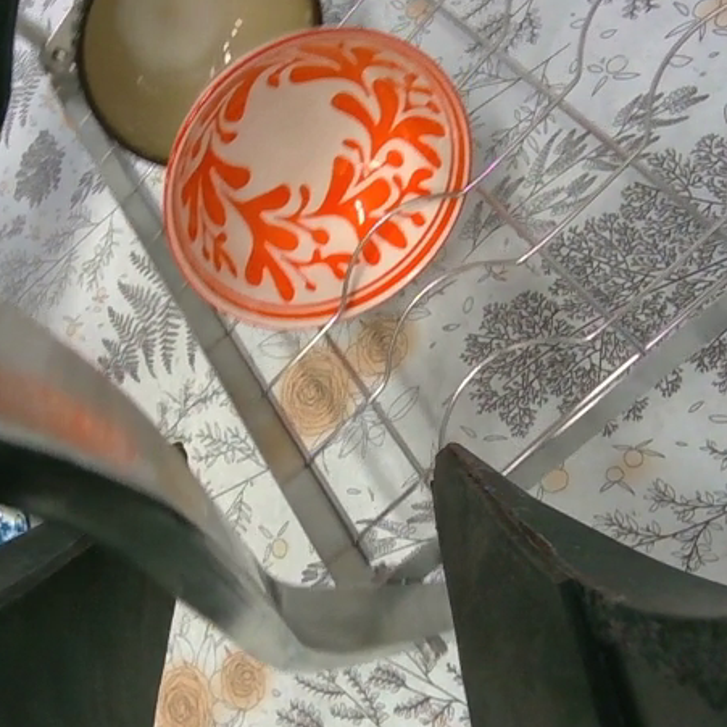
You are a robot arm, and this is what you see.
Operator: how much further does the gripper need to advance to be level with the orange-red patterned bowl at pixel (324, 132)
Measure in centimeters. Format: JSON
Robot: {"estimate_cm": 15.9}
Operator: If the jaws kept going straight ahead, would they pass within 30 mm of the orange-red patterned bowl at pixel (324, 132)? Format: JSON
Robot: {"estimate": true}
